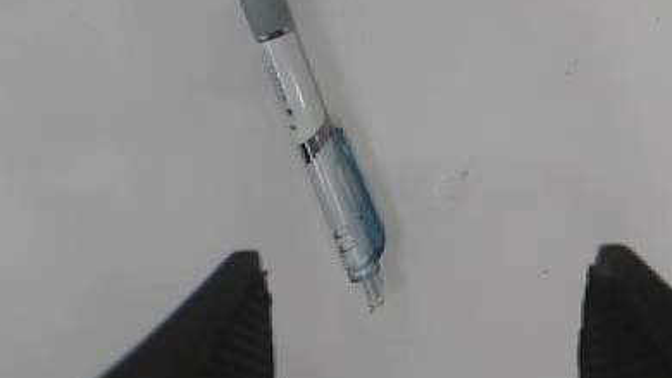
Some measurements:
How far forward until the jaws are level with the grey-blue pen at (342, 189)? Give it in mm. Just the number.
130
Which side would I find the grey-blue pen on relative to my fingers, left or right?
left
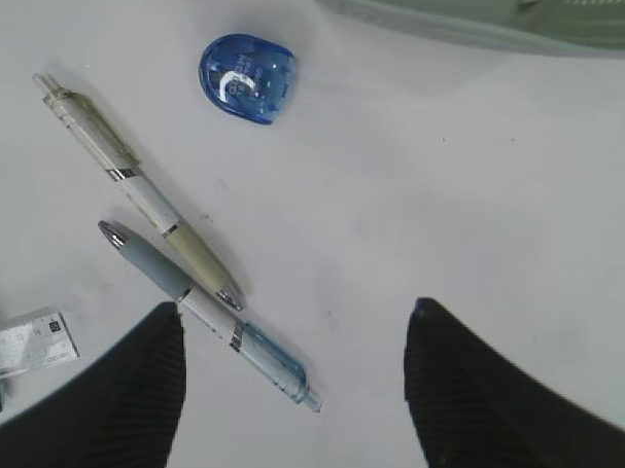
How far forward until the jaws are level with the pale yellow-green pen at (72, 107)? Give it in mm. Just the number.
141
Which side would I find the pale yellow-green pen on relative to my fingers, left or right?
left
